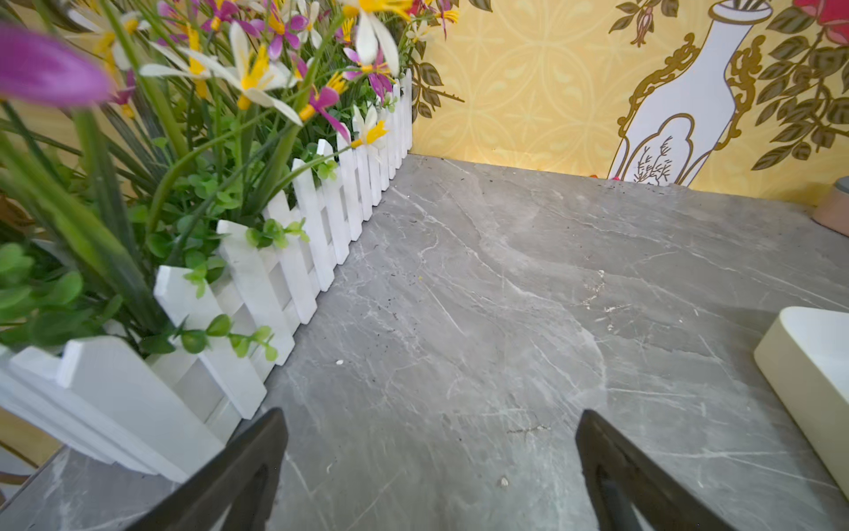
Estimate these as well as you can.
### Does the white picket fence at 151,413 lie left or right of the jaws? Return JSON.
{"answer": "left"}

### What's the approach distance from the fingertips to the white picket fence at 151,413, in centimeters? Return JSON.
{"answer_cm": 2.3}

